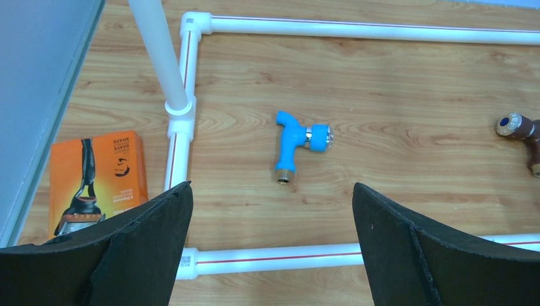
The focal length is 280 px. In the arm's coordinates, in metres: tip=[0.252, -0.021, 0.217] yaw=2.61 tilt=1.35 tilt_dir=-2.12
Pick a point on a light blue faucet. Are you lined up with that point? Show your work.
Light blue faucet: pixel (314, 137)
Spot straight below the gripper: (258, 245)
Offset right in the picture ≈ 0.069 m
Offset up in the picture ≈ 0.137 m
Picture right, in the arm's axes = (cos(yaw), sin(yaw)) = (cos(2.61), sin(2.61)) = (-0.862, 0.507)
Picture up, in the arm's axes = (-sin(yaw), cos(yaw)) = (-0.507, -0.862)
Move = offset right × picture right + offset up × picture up = 0.069 × (-0.862, 0.507) + 0.137 × (-0.507, -0.862) = (-0.129, -0.083) m
New position = tip + move = (0.252, -0.021) + (-0.129, -0.083) = (0.123, -0.104) m
Distance to move = √((-0.129)² + (-0.083)²) = 0.153 m
Lined up (within 0.02 m)? 0.153 ≥ 0.02, so no
